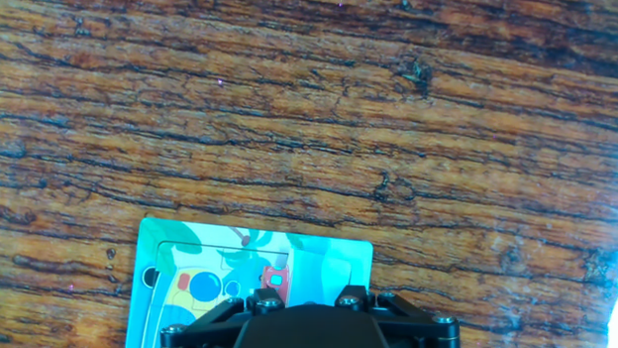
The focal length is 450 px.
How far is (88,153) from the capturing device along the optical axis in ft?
0.934

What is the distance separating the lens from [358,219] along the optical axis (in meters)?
0.291

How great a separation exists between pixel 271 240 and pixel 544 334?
0.626ft

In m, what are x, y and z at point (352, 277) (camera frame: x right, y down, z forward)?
(0.028, 0.066, 0.287)

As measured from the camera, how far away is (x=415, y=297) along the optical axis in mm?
292

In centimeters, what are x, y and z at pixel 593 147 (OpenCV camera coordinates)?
(19.0, -1.8, 29.8)

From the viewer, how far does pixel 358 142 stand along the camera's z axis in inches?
11.50

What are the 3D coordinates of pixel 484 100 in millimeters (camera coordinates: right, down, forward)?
(116, -48, 296)

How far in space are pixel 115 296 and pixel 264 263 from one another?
0.097m

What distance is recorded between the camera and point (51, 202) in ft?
0.930

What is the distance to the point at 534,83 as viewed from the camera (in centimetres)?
29.7

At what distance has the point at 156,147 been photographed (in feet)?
0.940

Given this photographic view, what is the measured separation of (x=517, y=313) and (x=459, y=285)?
0.044m

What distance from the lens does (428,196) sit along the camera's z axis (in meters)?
0.293

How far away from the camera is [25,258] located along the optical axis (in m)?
0.282

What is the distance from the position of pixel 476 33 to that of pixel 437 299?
177 millimetres

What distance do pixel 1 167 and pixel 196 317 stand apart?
155 mm

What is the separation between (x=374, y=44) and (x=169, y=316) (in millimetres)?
217
